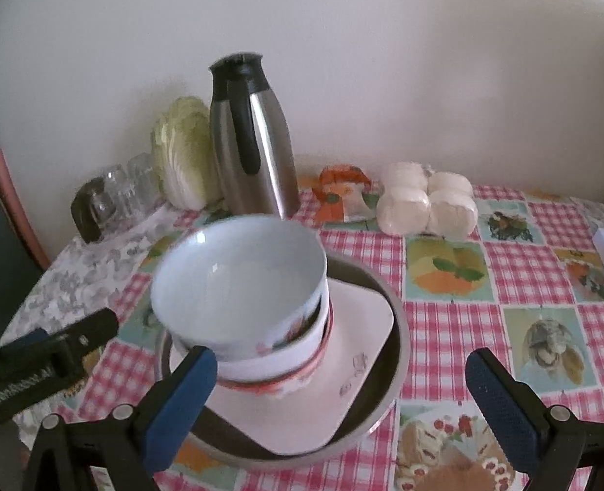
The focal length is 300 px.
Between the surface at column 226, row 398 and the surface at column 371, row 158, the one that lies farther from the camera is the surface at column 371, row 158.
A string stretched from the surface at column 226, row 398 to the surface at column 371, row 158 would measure 20.0 inches.
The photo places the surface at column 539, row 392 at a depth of 8.0 inches.
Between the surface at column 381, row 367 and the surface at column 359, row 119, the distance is 18.3 inches.
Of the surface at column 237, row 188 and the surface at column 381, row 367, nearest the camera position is the surface at column 381, row 367.
